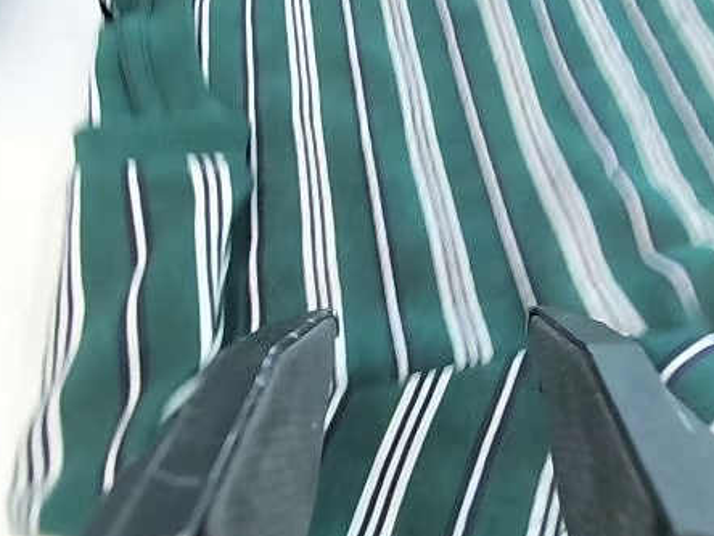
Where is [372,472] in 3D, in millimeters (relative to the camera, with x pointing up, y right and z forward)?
(-53, 4, 122)

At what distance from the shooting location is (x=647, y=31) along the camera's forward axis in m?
0.212

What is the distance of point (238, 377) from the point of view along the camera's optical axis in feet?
0.229

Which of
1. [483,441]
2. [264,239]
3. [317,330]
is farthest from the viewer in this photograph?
[264,239]

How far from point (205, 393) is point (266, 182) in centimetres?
12.2

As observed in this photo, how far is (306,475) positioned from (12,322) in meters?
0.129

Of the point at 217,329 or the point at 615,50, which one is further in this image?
the point at 615,50

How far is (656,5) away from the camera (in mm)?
219

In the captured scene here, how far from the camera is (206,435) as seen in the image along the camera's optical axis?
61 millimetres

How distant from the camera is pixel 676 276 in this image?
14.2 cm

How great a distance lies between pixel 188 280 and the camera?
0.150 meters

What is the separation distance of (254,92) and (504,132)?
0.098 metres

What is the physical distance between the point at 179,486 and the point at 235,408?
1.1 centimetres

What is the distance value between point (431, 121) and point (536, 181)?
47 mm

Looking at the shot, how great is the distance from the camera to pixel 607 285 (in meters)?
0.148

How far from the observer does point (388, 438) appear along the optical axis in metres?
0.127

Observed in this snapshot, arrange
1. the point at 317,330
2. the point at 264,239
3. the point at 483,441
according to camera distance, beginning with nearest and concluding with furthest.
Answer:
the point at 317,330
the point at 483,441
the point at 264,239

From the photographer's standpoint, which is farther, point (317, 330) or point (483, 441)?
point (483, 441)

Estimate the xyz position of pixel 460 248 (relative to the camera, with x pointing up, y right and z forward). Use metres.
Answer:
(0.007, 0.035, 0.162)

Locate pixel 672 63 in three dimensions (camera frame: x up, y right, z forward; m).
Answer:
(0.087, 0.135, 0.203)

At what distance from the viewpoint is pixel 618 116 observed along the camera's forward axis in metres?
0.188

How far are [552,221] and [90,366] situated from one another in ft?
0.483

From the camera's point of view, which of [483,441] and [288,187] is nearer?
[483,441]
